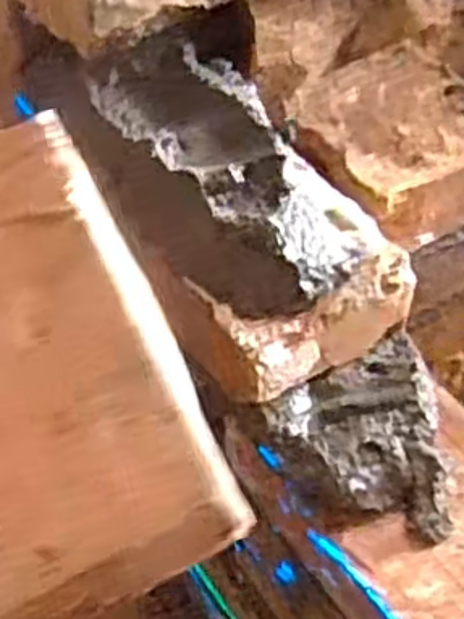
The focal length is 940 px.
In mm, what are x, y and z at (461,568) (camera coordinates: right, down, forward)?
(109, 123, 446)

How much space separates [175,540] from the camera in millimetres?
301

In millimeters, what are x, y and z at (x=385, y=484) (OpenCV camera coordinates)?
(75, 86, 461)

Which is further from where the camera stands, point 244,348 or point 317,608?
point 317,608

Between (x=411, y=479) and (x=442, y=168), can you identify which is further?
(x=442, y=168)

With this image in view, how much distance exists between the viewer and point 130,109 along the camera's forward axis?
553mm

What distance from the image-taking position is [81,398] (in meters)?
0.319

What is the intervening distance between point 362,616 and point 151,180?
0.823ft

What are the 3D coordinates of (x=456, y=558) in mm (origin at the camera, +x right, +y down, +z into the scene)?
(107, 119, 449)

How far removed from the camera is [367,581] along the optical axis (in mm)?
442

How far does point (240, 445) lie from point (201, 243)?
11.4cm

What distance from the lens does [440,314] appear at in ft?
2.126

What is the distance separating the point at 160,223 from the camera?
1.649 ft

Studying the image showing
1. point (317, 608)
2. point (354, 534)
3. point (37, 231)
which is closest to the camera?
point (37, 231)

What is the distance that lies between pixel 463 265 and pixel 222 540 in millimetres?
353

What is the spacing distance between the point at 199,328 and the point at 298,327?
0.188 feet

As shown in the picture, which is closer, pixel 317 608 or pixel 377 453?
pixel 377 453

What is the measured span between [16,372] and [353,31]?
1.300 feet

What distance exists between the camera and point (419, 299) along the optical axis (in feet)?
2.076

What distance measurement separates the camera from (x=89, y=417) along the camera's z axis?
0.316 meters

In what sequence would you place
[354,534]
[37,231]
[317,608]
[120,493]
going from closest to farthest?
[120,493], [37,231], [354,534], [317,608]

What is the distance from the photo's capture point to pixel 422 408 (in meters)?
0.480

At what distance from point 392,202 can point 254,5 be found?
0.467 ft
